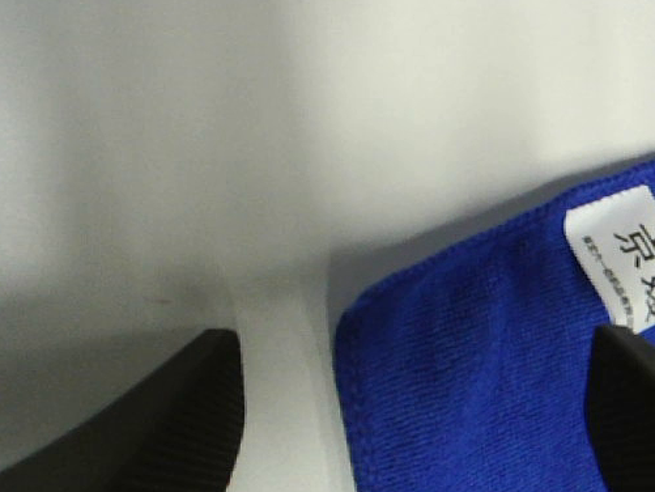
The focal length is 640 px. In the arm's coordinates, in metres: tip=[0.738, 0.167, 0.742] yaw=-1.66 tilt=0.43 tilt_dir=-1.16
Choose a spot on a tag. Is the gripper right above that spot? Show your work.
Tag: at (630, 255)
Spot straight below the gripper: (380, 343)
Offset right in the image ≈ 0.060 m
Offset up in the image ≈ 0.015 m
Image right, in the arm's axes = (cos(yaw), sin(yaw)) = (cos(-1.66), sin(-1.66)) = (-0.089, -0.996)
Image up, in the arm's axes = (-sin(yaw), cos(yaw)) = (0.996, -0.089)
Move = offset right * image right + offset up * image up = 0.060 * (-0.089, -0.996) + 0.015 * (0.996, -0.089) = (0.010, -0.061) m
Goal = tip + move = (0.738, 0.167) + (0.010, -0.061) = (0.748, 0.106) m
Length of the move = sqrt(0.010^2 + (-0.061)^2) = 0.062 m
Lined up (within 0.02 m)? 0.062 >= 0.02, so no
